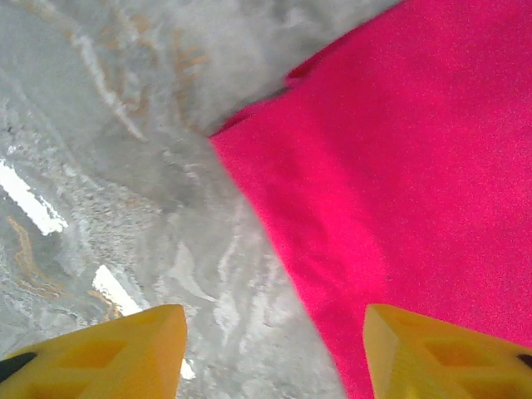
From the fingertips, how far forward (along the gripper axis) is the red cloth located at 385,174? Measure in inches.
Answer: 3.6
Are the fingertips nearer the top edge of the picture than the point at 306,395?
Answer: yes
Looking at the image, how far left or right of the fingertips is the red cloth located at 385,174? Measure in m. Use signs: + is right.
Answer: +0.058
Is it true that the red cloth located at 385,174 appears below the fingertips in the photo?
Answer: no
